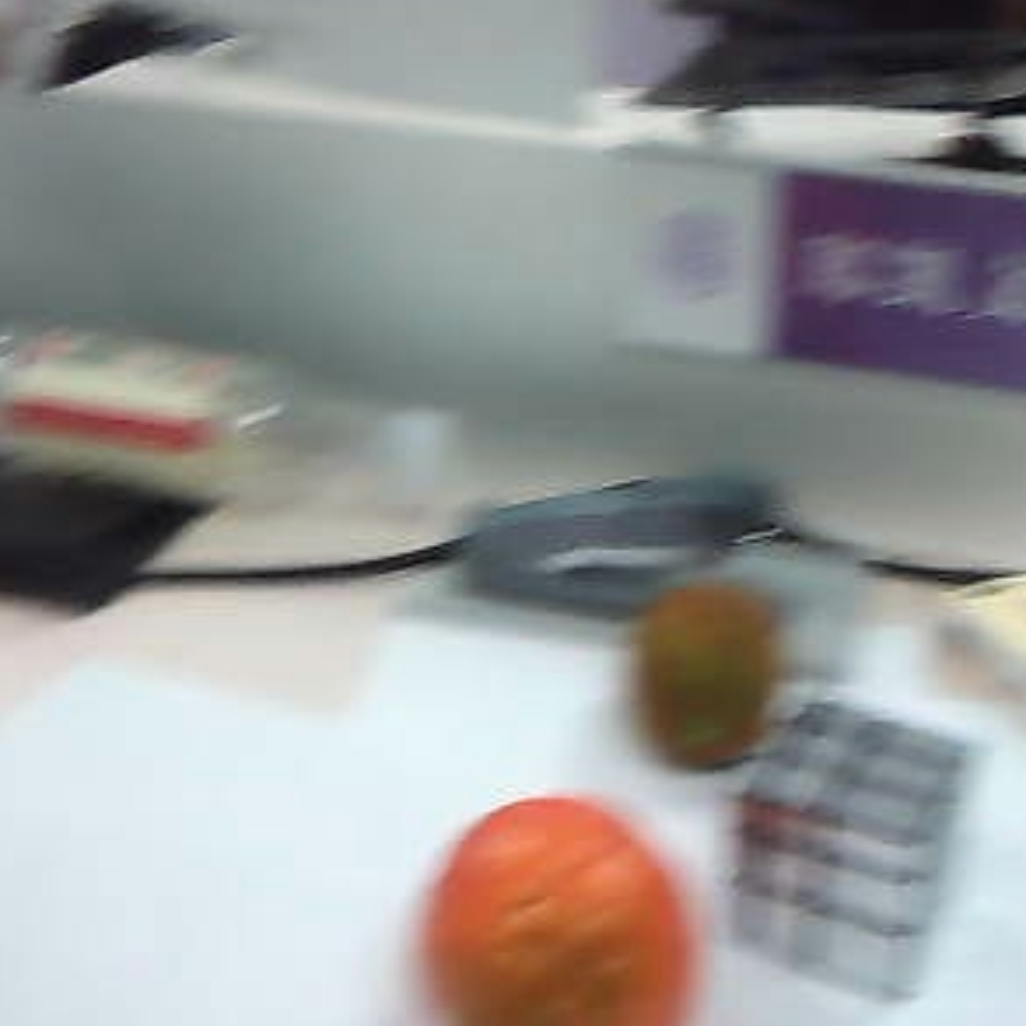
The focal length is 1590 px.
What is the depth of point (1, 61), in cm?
114.1
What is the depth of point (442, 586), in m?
0.652
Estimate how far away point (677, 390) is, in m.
0.677
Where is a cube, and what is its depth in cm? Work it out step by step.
Location: (852, 796)
Opposite edges: (809, 972), (873, 717)
Size in the image = √((873 − 809)² + (972 − 717)²) = 263 px
Physical size ≈ 7.7 cm
Distance = focal length × physical size ÷ size in the image = 1590 × 7.7 ÷ 263 = 46.6 cm
